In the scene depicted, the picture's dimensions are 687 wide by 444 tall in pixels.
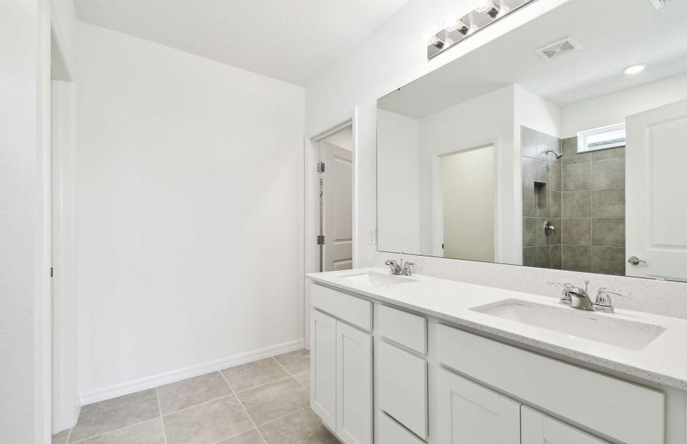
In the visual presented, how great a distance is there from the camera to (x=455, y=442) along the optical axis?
1028 millimetres

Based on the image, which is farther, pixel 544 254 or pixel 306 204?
pixel 306 204

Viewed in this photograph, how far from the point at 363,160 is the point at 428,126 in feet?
2.01

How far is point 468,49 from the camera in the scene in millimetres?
1615

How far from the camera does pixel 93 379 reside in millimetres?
2127

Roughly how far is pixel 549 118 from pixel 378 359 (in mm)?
1269

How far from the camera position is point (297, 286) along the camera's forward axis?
9.96 feet

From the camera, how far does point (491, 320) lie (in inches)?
37.9

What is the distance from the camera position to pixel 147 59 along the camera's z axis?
2.33m

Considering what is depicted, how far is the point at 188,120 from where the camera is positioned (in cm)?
250

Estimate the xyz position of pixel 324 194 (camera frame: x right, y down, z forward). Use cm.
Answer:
(-19, -27, 308)

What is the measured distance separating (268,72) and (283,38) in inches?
21.8

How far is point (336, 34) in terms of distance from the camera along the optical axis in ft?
7.51

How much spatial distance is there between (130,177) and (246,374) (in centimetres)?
176

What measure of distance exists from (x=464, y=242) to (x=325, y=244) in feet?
5.41

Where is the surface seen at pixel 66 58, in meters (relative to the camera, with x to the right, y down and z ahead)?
(-1.57, -0.92, 1.74)

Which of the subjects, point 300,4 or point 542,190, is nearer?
point 542,190

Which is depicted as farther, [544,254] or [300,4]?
[300,4]

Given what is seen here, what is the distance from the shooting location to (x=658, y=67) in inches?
40.8

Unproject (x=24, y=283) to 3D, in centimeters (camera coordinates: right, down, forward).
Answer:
(-111, 22, 107)

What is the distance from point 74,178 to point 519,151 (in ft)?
8.41

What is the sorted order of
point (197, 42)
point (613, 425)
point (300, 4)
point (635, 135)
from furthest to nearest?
point (197, 42) → point (300, 4) → point (635, 135) → point (613, 425)

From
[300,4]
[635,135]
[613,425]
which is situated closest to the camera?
[613,425]
